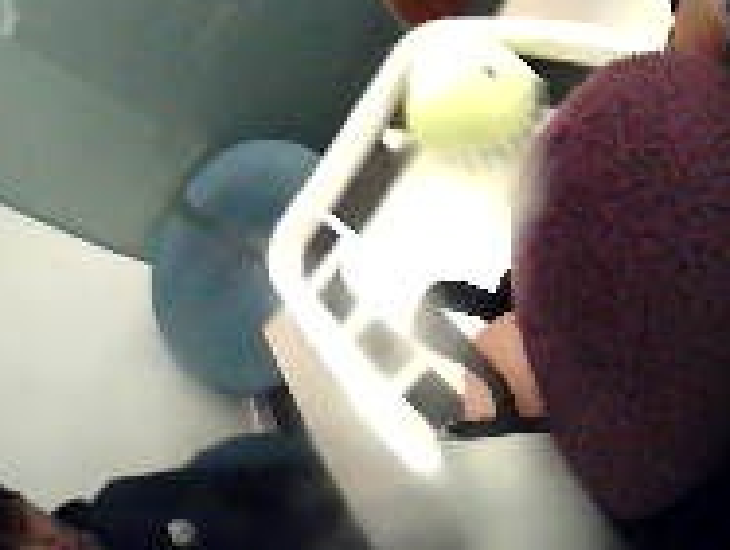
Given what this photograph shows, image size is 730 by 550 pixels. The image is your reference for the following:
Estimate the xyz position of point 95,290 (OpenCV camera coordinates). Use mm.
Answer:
(-1077, 142, 954)

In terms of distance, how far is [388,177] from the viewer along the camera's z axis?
371 millimetres

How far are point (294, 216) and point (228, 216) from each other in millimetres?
819

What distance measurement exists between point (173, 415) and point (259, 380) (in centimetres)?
39.6

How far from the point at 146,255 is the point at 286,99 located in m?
1.007

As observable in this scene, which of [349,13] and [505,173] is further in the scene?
[349,13]

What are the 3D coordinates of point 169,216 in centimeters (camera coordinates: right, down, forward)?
(-83.0, -21.7, 110.8)

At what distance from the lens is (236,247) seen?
3.644 ft

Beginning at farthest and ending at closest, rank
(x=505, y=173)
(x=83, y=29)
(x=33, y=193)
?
(x=33, y=193) > (x=83, y=29) > (x=505, y=173)

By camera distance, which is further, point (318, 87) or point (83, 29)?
point (318, 87)

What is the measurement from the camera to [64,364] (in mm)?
714

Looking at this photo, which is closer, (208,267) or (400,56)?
(400,56)

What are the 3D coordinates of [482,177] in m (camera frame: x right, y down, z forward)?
(0.128, -0.096, 0.308)

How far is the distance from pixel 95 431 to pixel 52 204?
2.975ft

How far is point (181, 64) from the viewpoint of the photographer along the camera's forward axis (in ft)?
2.246

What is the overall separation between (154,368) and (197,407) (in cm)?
23.0

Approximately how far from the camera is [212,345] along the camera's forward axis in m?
1.050

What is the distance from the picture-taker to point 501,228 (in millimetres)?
294

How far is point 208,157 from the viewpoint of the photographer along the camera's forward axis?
1005 millimetres

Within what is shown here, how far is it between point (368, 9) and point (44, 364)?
1.718 meters

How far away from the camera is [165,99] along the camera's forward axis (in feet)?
2.454

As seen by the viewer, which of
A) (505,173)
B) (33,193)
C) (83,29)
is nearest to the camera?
(505,173)

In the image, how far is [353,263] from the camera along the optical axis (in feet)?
1.174
